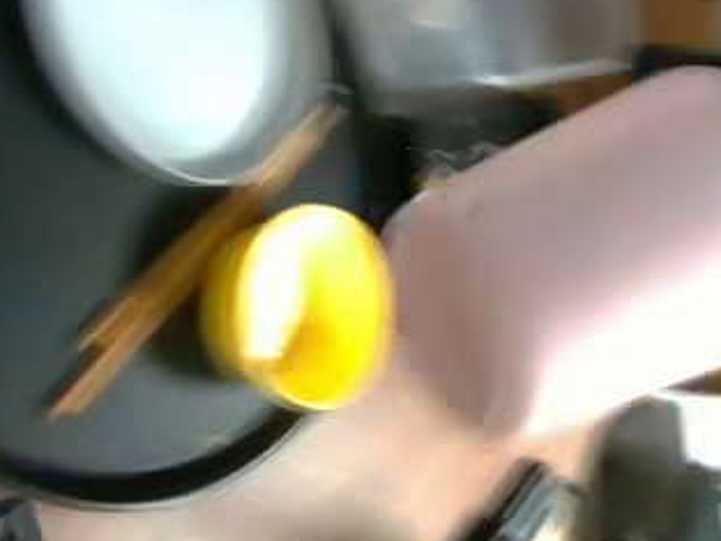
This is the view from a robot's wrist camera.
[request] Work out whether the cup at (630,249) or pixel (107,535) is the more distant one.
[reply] Pixel (107,535) is the farther one.
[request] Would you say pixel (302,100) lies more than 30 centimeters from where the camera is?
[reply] Yes.
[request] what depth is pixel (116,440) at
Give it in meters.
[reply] Looks like 0.394 meters.
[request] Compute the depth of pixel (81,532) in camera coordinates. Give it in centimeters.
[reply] Looks like 38.1 centimeters.
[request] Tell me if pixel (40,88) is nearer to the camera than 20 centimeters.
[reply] No.
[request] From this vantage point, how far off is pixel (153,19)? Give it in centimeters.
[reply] Somewhere near 41.6 centimeters.
